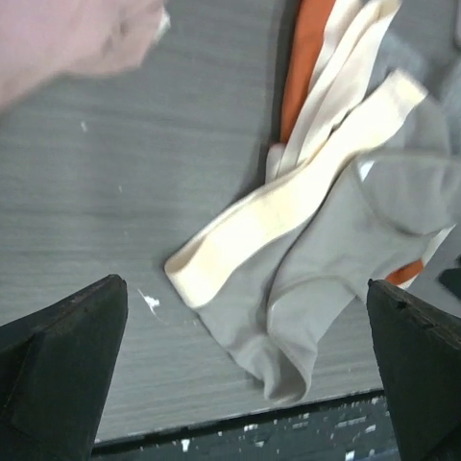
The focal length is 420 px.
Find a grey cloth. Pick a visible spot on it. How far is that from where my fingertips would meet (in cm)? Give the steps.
Where the fingertips would meet: pixel (245, 283), depth ≈ 14.9 cm
Grey cloth: pixel (392, 204), depth ≈ 32.5 cm
Ahead = object depth − fingertip depth = 32.5 − 14.9 = 17.6 cm
Right of the fingertips ≈ 11.2 cm
Down from the fingertips ≈ -4.1 cm
Total distance = √(ahead² + right² + down²) = √(17.6² + 11.2² + (-4.1)²) = 21.3 cm
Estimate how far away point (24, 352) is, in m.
0.08
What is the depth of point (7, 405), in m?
0.07
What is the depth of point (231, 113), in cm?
30.9
